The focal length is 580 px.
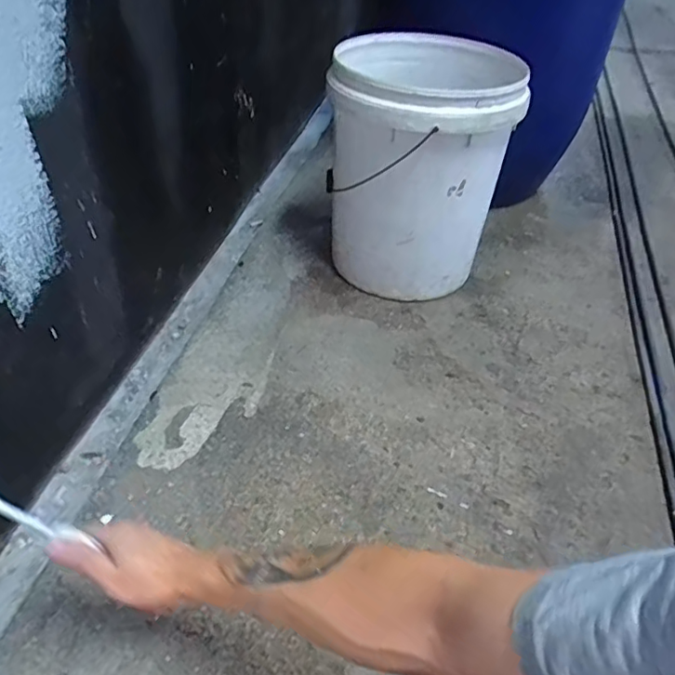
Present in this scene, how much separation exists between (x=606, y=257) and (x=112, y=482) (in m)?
0.992

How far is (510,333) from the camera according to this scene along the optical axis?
998 millimetres

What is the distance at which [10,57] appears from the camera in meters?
0.544

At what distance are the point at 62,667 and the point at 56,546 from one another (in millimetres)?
181

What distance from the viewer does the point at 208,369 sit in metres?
0.894

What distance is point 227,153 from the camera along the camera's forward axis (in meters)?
1.126

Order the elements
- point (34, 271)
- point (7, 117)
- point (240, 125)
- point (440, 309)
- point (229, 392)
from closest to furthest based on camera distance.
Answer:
point (7, 117)
point (34, 271)
point (229, 392)
point (440, 309)
point (240, 125)

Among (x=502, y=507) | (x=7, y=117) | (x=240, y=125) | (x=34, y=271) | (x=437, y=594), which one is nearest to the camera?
(x=437, y=594)

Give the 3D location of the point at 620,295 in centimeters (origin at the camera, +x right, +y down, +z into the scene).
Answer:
(52.5, -7.8, 107.3)

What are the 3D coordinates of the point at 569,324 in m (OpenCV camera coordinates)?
(0.421, -0.024, 1.051)

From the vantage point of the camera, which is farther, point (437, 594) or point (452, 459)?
point (452, 459)

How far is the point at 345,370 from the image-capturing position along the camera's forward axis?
90.7 centimetres

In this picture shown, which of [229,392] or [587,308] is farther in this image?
[587,308]

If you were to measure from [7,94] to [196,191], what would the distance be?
481mm

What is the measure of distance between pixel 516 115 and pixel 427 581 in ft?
2.424

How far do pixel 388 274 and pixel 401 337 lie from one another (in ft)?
0.419

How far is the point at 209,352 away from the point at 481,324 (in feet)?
1.533

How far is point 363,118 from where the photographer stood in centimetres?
85.1

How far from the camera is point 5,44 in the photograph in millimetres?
534

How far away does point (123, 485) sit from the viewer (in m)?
0.727

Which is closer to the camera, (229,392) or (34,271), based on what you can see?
(34,271)

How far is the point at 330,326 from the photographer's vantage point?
98.7 cm

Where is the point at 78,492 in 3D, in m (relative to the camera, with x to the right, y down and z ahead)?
(-0.329, 0.197, 0.736)
